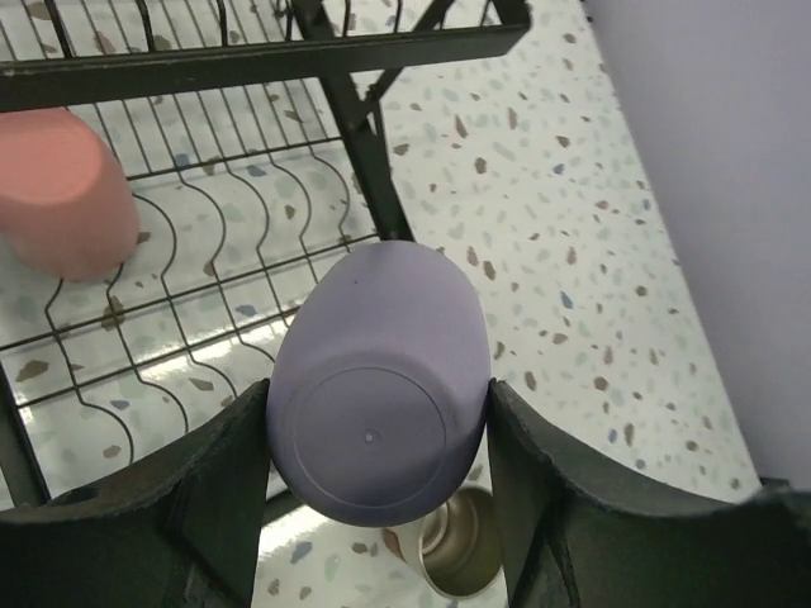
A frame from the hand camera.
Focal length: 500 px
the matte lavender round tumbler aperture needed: 52 mm
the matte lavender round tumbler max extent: 79 mm
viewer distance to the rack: 409 mm
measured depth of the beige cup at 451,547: 409 mm
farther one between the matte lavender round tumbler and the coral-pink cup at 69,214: The coral-pink cup
